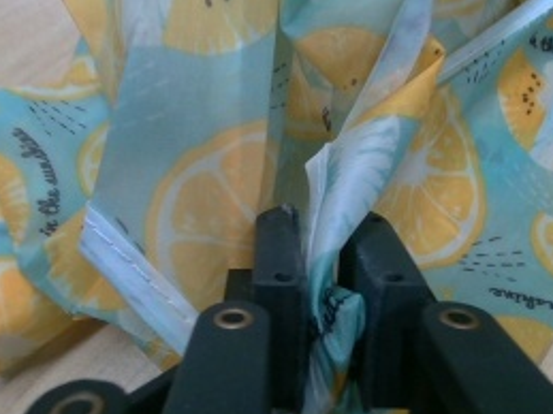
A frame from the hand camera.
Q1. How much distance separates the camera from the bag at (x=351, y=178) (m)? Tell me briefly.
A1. Estimated at 0.094 meters.

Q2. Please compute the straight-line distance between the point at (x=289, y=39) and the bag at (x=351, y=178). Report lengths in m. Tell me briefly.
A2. Somewhere around 0.045 meters.

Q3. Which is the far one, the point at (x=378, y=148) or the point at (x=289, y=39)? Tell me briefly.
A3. The farther one is the point at (x=289, y=39).

